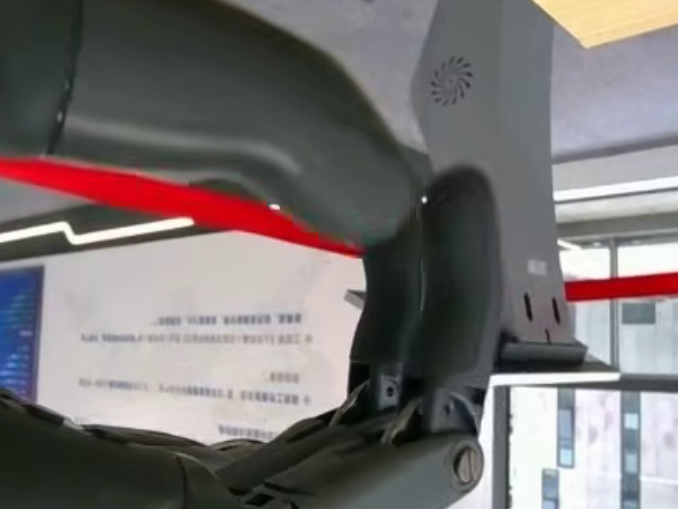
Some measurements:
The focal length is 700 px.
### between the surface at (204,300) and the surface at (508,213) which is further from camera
surface at (204,300)

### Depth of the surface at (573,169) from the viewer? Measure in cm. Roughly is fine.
368

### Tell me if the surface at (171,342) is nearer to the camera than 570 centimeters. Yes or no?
yes

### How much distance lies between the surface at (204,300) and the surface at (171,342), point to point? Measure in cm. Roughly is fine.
39

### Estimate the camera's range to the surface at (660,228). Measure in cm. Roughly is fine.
370

